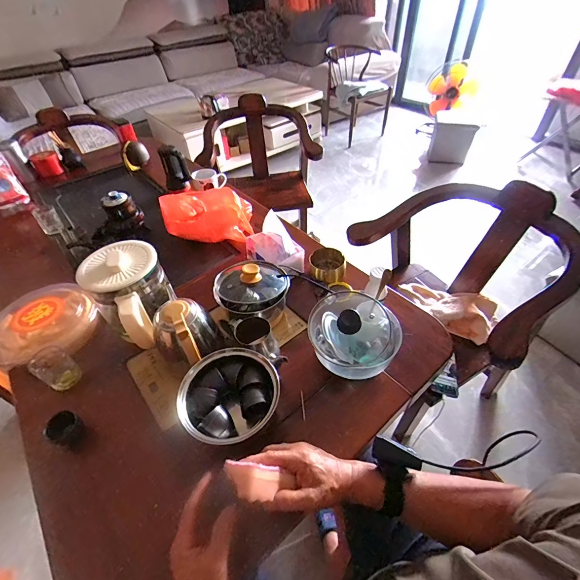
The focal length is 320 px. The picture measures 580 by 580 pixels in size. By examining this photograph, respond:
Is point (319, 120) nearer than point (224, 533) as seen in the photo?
No

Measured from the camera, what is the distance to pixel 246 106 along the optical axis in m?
1.533

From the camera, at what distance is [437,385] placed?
84.1 cm

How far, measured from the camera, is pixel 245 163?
2235 mm

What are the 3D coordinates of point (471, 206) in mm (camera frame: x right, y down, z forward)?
(585, -268, 1021)

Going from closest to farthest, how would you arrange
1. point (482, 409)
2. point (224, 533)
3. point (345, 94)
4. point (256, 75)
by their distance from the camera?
1. point (224, 533)
2. point (482, 409)
3. point (345, 94)
4. point (256, 75)

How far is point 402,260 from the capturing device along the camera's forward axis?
3.835 feet

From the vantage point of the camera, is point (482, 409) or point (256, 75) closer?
point (482, 409)

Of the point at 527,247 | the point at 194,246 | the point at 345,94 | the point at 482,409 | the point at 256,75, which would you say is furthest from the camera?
the point at 256,75

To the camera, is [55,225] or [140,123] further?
[140,123]

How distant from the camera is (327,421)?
635mm

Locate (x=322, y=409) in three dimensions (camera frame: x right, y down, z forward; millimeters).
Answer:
(66, 244, 645)

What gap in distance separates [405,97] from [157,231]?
7.479 ft

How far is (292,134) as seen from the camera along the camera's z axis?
2154 mm

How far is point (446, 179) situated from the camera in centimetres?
209.2

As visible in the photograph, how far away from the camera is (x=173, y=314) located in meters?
0.577

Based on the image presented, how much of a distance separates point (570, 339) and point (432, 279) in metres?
0.630

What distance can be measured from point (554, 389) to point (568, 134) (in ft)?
4.434

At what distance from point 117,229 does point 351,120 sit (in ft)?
6.190

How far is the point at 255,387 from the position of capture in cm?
53.7

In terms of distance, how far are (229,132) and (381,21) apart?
122.6 centimetres

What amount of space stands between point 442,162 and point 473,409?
1.464 meters

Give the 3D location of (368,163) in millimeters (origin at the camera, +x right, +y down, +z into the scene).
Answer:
(604, -981, 2444)
